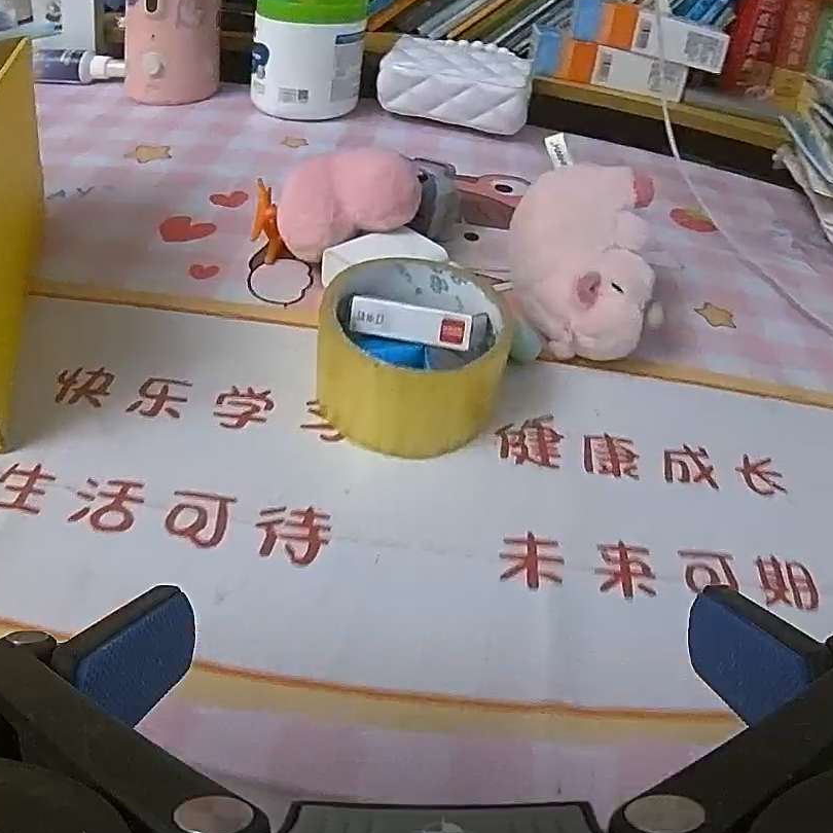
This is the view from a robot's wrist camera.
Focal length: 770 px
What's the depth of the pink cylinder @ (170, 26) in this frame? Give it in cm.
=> 54.1 centimeters
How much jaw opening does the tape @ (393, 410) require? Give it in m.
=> 0.076 meters
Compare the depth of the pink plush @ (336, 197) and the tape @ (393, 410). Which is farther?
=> the pink plush
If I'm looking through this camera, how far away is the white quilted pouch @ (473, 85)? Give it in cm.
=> 57.0 centimeters
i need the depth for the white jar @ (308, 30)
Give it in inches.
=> 20.9 inches
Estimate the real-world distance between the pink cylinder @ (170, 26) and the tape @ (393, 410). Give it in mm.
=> 441 millimeters
